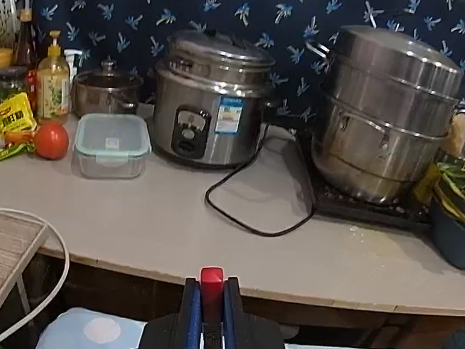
Query: If every pixel's y were replaced by height minus y, which side would the steel steamer pot located at 386,114 land on, right or left?
(A) right (B) left
Result: (A)
Query: To centre the steel steamer pot located at 386,114 in the next shot, should the wrist yaw right or left?
(A) left (B) right
Result: (B)
